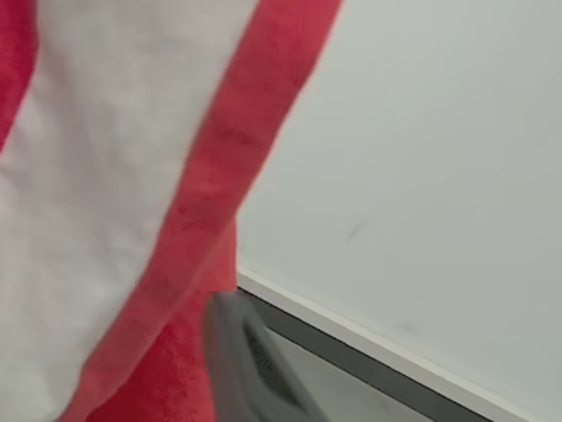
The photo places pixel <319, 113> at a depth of 33.7 inches.
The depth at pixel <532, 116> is 28.5 inches.
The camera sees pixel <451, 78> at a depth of 29.8 inches.
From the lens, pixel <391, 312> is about 34.5 inches away.
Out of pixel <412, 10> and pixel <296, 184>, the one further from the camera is pixel <296, 184>.
